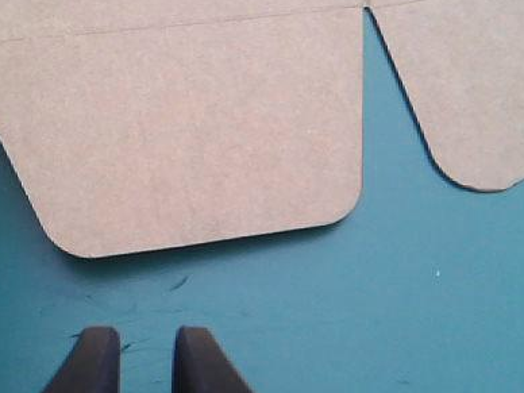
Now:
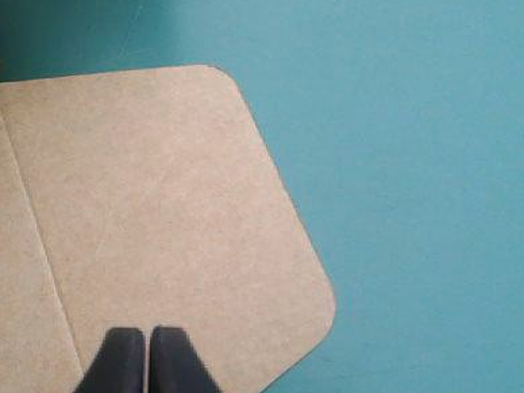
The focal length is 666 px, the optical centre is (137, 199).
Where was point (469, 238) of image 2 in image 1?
[374, 205]
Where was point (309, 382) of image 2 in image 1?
[223, 332]
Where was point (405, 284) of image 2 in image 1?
[315, 244]
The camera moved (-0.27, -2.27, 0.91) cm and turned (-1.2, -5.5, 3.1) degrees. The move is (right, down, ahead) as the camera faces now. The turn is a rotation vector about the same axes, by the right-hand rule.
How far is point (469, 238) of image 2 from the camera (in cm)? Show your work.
Same point in image 1: (374, 205)
Lens distortion: small
With the camera's turn undone = (374, 205) rotated by (1.2, 5.5, -3.1) degrees = (448, 176)
Disparity in y = 176 - 238 = -62 px
Pixels from centre = 176 - 199 = -23 px
Depth = (focal length * move down - pixels from centre * move ahead) / disparity = (666 * (-2.27) - (-23) * 0.91) / (-62) = (-1511.82 - (-20.93)) / (-62) = -1490.89 / (-62) = 24.0 cm
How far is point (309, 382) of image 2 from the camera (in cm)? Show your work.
Same point in image 1: (223, 332)
Lens distortion: small
With the camera's turn undone = (223, 332) rotated by (1.2, 5.5, -3.1) degrees = (295, 313)
Disparity in y = 313 - 382 = -69 px
Pixels from centre = 313 - 199 = 114 px
Depth = (focal length * move down - pixels from centre * move ahead) / disparity = (666 * (-2.27) - 114 * 0.91) / (-69) = (-1511.82 - 103.74) / (-69) = -1615.56 / (-69) = 23.4 cm
